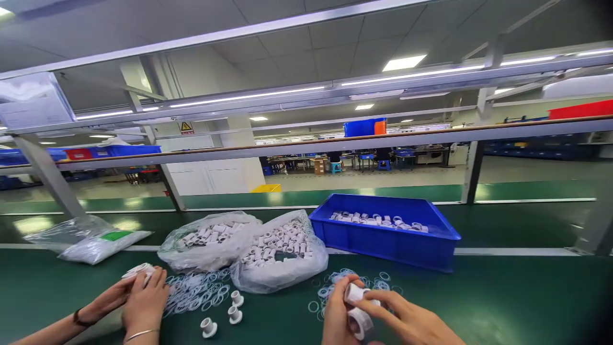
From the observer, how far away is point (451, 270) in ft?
1.571

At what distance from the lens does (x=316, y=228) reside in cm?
63.0

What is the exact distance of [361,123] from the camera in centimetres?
52.6

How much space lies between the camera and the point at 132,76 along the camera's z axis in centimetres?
174.0

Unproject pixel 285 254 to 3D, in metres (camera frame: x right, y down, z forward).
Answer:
(-0.094, 0.430, 0.598)

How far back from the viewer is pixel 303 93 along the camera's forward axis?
588 mm

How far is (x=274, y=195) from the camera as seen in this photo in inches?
262.26

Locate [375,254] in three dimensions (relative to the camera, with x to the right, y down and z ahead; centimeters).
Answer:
(24.9, 40.1, 56.2)

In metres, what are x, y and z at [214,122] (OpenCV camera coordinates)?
(-1.306, -0.930, 2.059)

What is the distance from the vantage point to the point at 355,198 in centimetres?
93.4

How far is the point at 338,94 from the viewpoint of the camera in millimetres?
581

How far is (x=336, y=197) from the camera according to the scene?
35.37 inches
